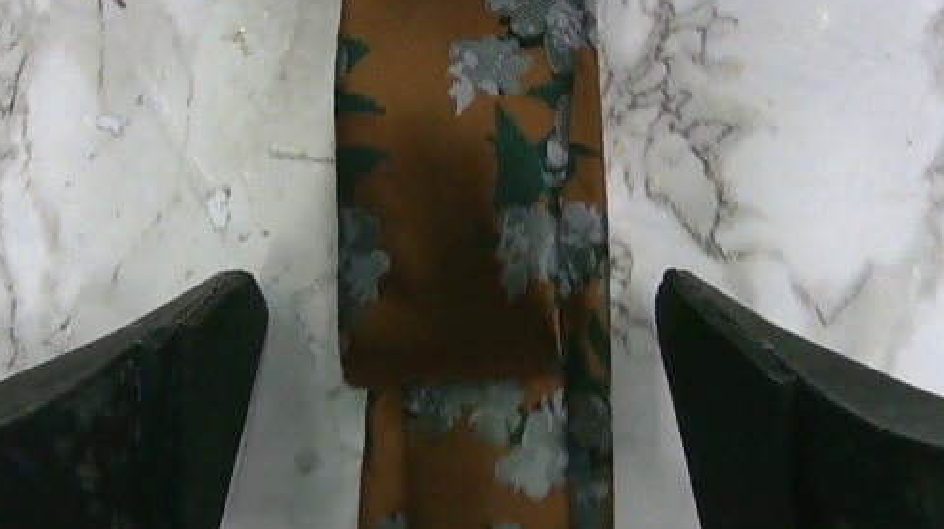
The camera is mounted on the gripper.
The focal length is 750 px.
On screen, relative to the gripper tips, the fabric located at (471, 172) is higher.
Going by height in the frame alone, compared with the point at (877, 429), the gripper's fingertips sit higher.
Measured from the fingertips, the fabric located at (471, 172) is 3.9 cm away.
